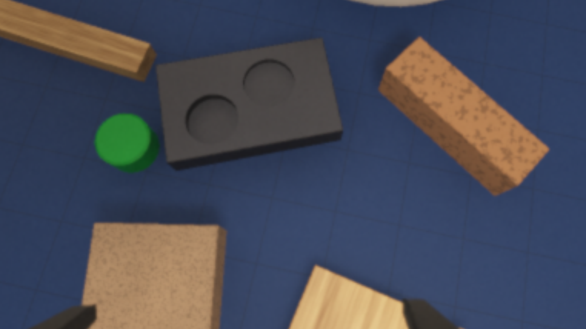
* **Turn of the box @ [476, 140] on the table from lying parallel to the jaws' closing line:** 46°
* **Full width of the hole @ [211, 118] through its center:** 0.030 meters
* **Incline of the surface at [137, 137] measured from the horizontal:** 1°
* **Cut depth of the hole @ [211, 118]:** 0.008 meters
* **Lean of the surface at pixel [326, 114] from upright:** 90°
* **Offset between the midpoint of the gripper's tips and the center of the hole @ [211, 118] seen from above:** 0.102 meters
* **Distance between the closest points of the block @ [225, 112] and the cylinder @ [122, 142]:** 0.007 meters
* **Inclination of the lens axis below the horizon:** 77°
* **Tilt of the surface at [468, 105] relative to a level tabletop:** 0°
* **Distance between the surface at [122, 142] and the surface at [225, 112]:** 0.058 meters
